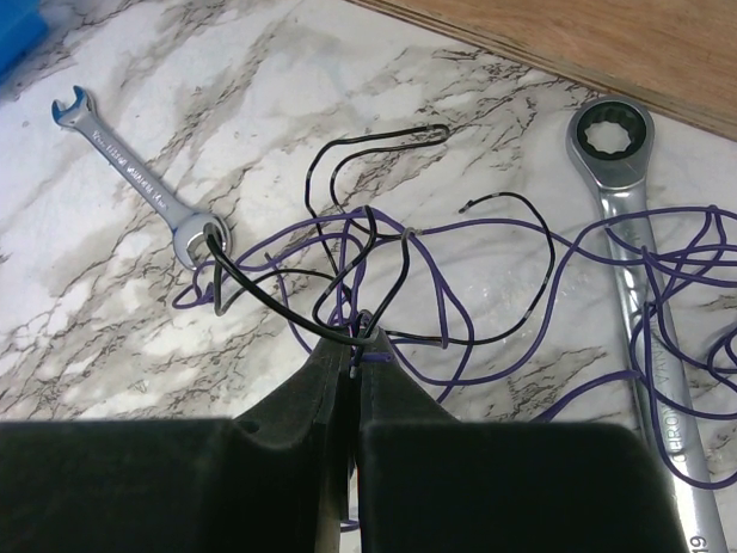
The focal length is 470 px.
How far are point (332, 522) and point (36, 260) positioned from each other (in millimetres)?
254

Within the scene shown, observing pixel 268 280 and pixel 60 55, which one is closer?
pixel 268 280

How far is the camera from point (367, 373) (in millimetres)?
104

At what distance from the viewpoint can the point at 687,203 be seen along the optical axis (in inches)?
7.18

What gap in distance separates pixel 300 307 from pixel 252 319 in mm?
24

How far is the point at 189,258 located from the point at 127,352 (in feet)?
0.185

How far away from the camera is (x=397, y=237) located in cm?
20.9

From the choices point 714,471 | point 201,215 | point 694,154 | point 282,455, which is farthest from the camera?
point 201,215

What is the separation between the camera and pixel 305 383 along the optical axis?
0.096 metres

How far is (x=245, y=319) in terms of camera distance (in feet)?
0.720

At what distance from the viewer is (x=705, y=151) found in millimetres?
184

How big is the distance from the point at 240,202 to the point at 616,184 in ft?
0.554

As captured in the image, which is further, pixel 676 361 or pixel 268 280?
pixel 268 280

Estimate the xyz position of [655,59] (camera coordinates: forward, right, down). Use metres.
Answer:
(0.185, 0.115, -0.088)

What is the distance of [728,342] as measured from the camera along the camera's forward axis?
0.509ft

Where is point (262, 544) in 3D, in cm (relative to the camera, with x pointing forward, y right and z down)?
(4.9, -1.1, 2.8)

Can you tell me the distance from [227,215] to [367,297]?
84 mm

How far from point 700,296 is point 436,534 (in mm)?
191

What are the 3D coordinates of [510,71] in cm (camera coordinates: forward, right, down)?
(21.2, 6.5, -9.4)

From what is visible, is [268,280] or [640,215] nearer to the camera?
[640,215]

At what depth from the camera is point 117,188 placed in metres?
0.253

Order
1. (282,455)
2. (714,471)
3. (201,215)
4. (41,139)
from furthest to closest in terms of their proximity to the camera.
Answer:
(41,139) → (201,215) → (714,471) → (282,455)

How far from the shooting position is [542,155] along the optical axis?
0.201 meters
